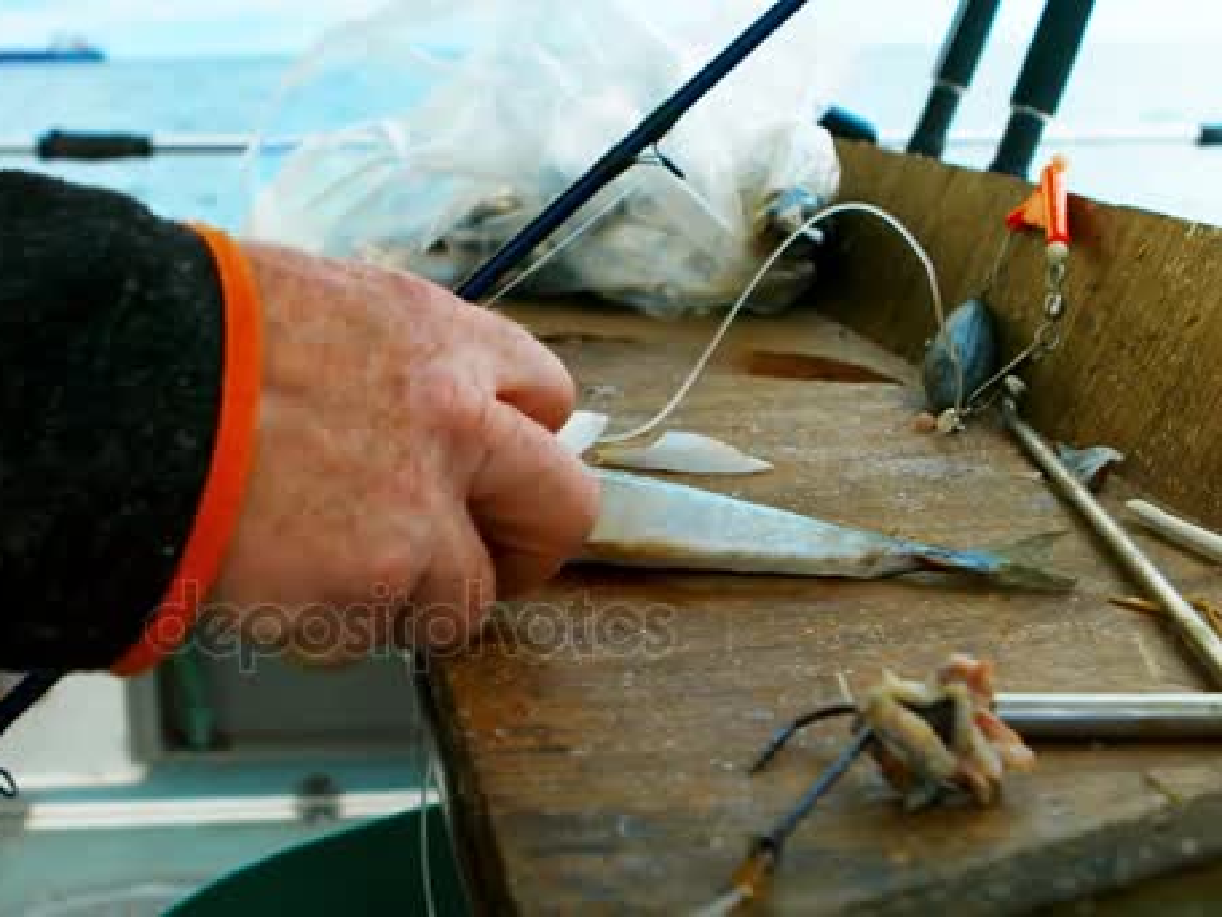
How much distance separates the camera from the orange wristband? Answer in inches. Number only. 15.0
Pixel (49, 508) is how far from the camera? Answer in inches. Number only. 14.6
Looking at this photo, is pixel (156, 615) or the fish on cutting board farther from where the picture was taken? fish on cutting board
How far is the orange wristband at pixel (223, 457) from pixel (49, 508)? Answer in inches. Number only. 1.5
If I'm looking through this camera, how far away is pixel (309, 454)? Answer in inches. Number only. 15.9
